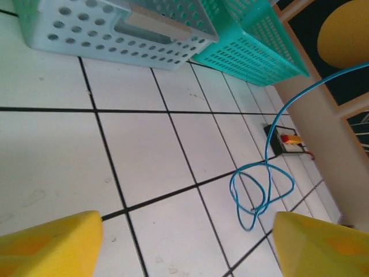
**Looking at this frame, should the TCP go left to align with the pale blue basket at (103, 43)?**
Yes

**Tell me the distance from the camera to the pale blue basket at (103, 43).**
Depth: 22.6 centimeters.

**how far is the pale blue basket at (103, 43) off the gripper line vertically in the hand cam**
5.8 centimeters up in the wrist view.

